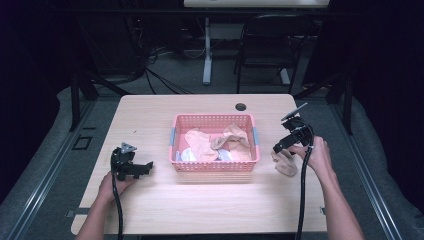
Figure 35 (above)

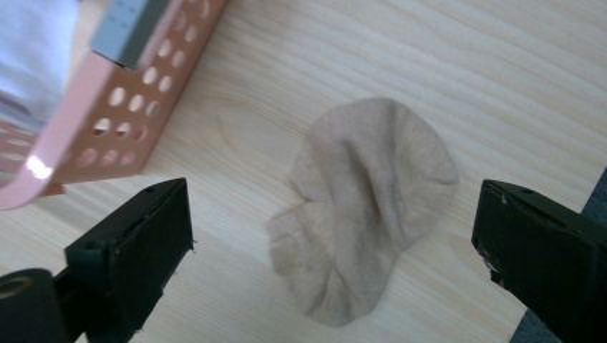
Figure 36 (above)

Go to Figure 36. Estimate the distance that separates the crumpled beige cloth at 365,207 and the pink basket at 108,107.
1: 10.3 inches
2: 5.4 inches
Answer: 2
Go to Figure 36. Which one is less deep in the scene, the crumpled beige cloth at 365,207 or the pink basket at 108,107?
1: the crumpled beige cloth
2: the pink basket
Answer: 2
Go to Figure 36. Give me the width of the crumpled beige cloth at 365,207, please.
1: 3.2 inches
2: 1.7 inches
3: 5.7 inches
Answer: 1
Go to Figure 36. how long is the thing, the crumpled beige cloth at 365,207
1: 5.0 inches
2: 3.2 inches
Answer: 1
